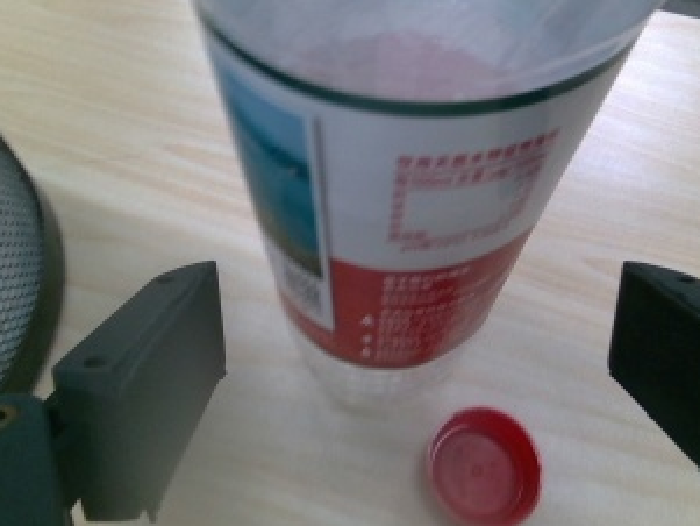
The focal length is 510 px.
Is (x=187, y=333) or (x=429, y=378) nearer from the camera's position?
(x=187, y=333)

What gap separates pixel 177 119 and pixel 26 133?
6.6cm

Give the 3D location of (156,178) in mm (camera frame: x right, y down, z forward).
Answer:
(-80, -35, 212)

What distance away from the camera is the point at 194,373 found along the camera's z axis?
0.288 feet

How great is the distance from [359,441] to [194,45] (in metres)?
0.208

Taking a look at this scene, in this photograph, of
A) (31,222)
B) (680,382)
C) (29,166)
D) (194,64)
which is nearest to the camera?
(680,382)

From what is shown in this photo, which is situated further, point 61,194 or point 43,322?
point 61,194

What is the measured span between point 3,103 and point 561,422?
270 mm

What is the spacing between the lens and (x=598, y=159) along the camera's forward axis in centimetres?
21.0

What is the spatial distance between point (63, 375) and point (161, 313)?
0.017m

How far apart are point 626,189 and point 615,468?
0.364 ft

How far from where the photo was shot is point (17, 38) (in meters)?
0.260

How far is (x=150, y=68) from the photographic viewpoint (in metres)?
0.247

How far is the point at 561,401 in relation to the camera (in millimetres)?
161

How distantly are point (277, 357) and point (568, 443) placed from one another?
0.318ft

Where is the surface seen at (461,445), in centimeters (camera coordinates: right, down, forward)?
(3.4, 5.5, 15.3)

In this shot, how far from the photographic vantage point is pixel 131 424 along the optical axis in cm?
6.7

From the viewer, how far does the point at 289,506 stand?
149mm

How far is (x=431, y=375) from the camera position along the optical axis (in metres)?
0.160

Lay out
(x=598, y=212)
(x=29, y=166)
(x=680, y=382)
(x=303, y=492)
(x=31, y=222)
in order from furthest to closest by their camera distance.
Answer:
(x=29, y=166) > (x=598, y=212) > (x=31, y=222) > (x=303, y=492) > (x=680, y=382)

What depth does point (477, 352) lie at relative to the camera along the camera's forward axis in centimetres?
17.0

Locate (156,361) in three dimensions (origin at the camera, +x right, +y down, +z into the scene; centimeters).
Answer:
(-2.8, 1.4, 7.4)
